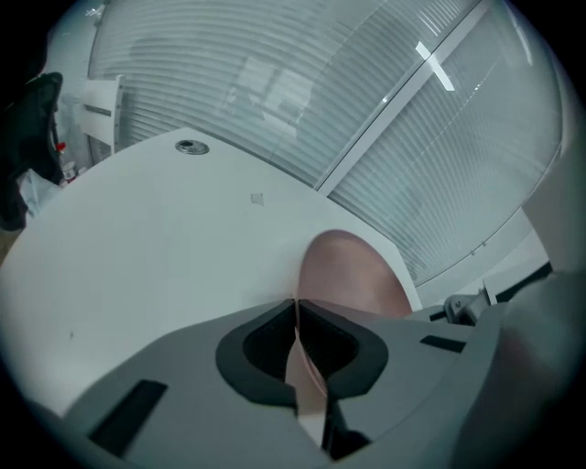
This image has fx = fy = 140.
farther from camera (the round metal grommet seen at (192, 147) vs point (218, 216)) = round metal grommet seen at (192, 147)
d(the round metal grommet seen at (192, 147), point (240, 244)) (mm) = 226
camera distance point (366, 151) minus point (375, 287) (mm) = 101
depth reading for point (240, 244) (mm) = 152
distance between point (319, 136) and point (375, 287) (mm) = 338
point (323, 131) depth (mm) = 276
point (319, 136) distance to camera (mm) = 285
